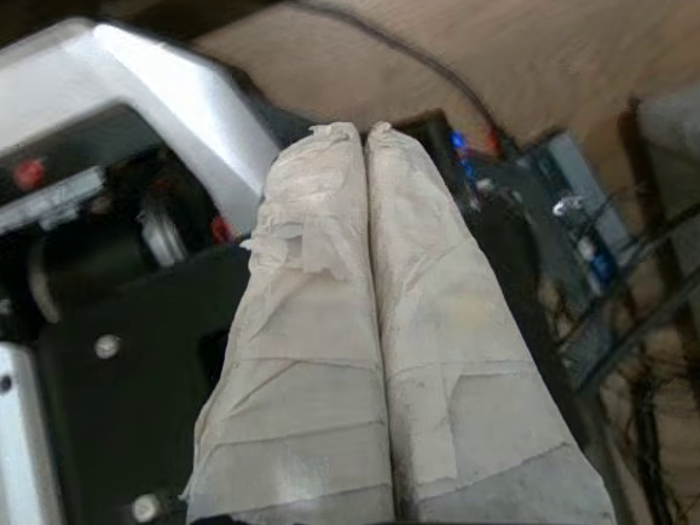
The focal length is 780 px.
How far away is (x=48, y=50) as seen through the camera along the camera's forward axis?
722mm

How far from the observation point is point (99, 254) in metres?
0.831

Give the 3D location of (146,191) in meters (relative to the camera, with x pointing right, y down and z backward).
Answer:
(-0.210, -0.073, -0.785)

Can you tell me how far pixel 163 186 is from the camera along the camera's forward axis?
785 mm

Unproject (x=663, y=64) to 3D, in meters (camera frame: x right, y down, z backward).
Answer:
(0.387, -0.247, -0.976)

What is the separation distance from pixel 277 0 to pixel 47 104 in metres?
0.333

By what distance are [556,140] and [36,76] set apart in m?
0.606

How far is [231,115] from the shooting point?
0.765m

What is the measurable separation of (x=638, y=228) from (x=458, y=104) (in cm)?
27.0

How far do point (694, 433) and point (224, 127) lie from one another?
744 millimetres

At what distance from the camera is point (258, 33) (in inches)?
37.34

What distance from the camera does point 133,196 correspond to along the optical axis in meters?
0.787

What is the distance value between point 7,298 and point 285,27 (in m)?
0.459

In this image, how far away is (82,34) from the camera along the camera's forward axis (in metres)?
0.718

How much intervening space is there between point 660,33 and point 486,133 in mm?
244

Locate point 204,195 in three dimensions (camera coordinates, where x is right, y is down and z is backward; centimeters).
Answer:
(-15.0, -6.9, -78.6)

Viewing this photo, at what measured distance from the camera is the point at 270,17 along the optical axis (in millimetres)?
943

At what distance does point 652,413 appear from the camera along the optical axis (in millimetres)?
1072
